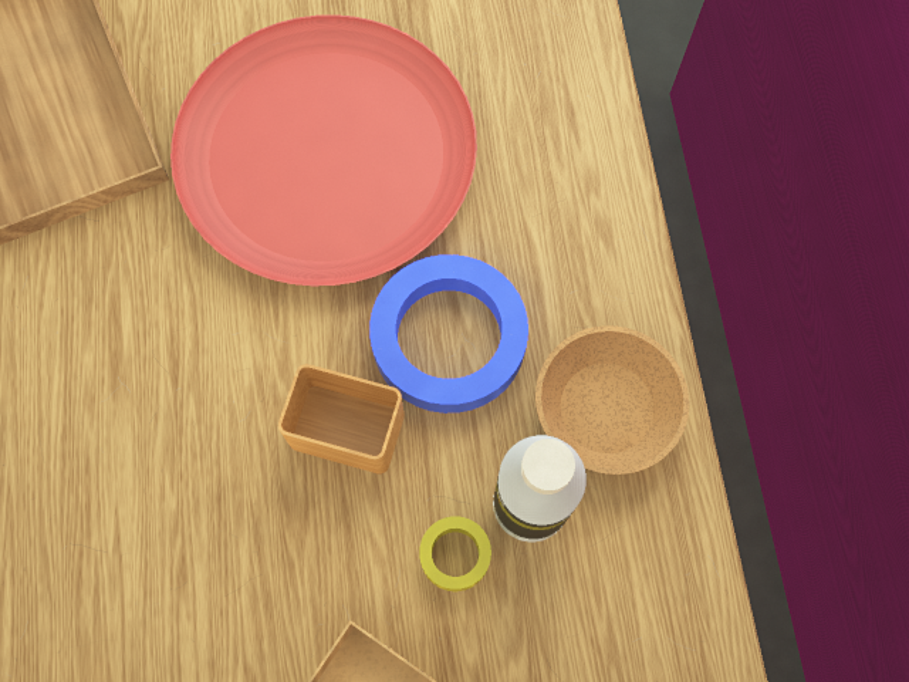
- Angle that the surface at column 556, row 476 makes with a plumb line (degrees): 90 degrees
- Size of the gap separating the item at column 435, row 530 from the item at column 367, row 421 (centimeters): 5.2cm
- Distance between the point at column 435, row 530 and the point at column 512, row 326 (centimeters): 15.4cm
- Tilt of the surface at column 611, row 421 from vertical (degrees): 90 degrees
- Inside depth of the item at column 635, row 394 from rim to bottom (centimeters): 2.5cm
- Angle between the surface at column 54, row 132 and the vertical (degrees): 90 degrees
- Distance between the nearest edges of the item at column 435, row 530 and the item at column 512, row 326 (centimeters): 7.7cm
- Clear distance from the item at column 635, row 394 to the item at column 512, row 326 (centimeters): 1.6cm
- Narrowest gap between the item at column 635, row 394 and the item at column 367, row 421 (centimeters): 9.2cm
